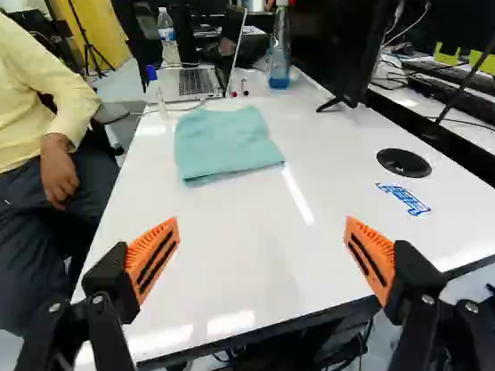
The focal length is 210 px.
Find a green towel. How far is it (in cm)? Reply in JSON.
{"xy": [219, 145], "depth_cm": 40.4}
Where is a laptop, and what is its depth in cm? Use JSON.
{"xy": [198, 83], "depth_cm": 68.0}
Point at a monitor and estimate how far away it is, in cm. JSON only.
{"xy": [342, 10], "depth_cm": 44.7}
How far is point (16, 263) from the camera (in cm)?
46.0
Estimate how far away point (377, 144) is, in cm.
43.2
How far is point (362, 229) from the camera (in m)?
0.15
